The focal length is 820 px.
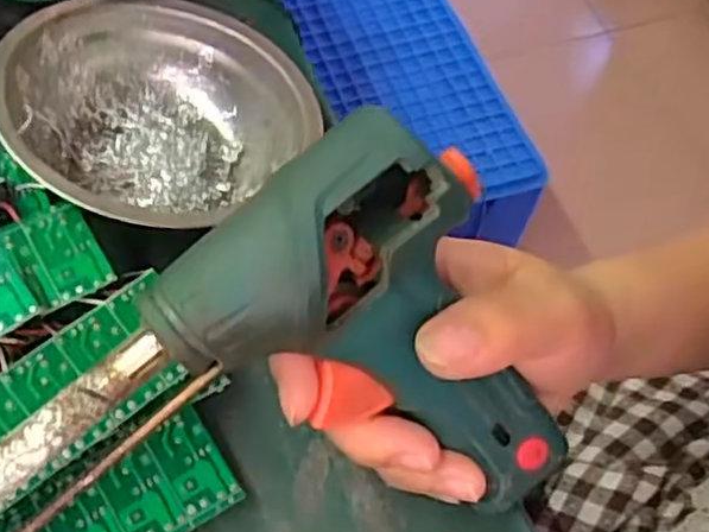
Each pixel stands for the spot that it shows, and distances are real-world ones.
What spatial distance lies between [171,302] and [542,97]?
4.706 ft

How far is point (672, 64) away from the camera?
1570mm

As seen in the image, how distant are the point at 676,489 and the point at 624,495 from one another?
28 millimetres

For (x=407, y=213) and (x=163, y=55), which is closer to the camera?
(x=407, y=213)

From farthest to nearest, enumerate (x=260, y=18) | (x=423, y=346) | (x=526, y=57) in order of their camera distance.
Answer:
(x=526, y=57)
(x=260, y=18)
(x=423, y=346)

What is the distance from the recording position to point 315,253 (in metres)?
0.214

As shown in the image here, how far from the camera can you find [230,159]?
1.197ft

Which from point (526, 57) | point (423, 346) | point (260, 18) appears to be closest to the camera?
point (423, 346)

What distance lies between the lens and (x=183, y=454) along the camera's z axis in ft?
0.914

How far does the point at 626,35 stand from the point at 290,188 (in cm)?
148.7

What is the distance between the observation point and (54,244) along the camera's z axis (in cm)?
28.4

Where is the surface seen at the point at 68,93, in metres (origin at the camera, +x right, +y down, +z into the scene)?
(-0.124, -0.075, 0.349)

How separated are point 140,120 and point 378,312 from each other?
0.599 feet

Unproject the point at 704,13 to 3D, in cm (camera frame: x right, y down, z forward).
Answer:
(63.3, -45.8, 157.8)

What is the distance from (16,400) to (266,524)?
0.321ft

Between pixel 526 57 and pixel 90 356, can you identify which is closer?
pixel 90 356

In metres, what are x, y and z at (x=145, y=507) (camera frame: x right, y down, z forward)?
(-0.070, 0.081, 0.269)

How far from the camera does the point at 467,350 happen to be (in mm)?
233

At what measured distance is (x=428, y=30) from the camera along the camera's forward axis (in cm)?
111.0

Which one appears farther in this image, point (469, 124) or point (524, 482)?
point (469, 124)

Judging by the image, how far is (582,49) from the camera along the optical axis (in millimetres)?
1553

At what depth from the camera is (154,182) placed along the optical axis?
13.52 inches

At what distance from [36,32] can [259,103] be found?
0.321 ft
